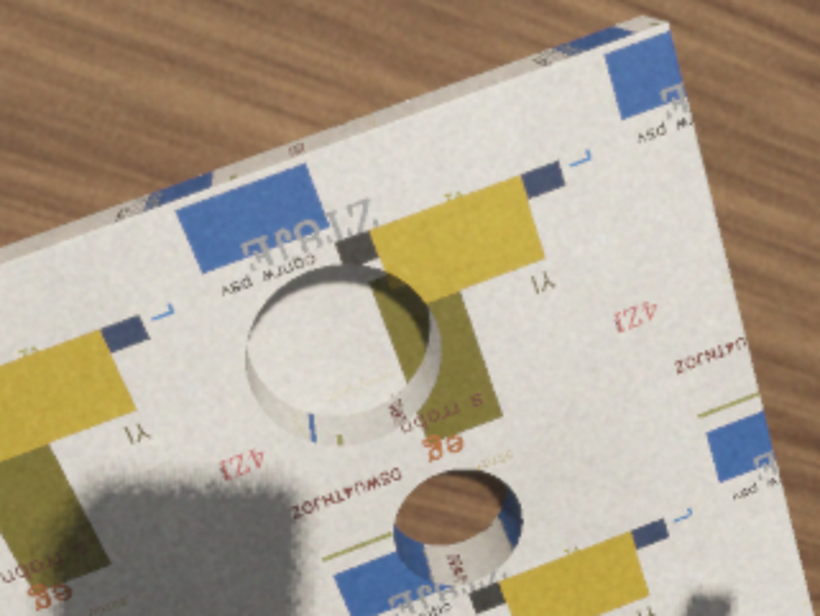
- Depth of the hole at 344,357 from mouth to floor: 1 cm
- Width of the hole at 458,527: 2 cm
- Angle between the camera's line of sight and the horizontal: 68 degrees
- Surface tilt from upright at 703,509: 90 degrees
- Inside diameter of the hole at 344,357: 3 cm
